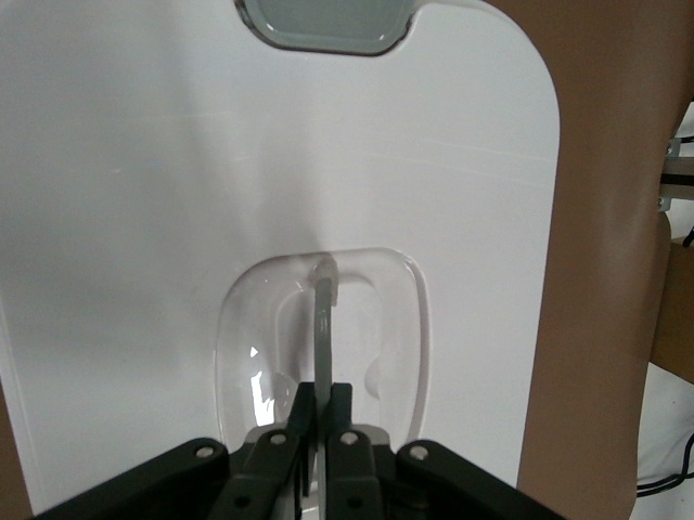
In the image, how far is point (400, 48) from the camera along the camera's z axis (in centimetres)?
17.9

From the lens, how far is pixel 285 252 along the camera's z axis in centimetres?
18.6

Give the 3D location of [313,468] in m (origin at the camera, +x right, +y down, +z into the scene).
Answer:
(-0.012, 0.068, 0.139)

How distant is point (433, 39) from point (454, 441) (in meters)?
0.215

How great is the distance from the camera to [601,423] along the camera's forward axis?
53.9 centimetres

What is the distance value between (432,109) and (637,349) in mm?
498

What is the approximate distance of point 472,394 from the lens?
0.246m

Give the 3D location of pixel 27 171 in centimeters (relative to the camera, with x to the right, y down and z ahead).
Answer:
(-11.6, -3.3, 15.0)

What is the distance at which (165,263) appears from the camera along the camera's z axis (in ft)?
0.557

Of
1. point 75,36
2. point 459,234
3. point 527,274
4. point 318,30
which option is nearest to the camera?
point 75,36

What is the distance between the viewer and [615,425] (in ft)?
1.811

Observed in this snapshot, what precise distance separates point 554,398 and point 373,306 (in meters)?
0.395

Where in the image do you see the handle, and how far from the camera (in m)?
[322,324], 0.166 m

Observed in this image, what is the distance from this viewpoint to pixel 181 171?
0.540 ft

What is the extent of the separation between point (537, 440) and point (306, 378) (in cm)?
42.9

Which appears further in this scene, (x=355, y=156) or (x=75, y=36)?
(x=355, y=156)

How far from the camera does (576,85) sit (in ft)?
1.301

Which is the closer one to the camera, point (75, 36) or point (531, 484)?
point (75, 36)
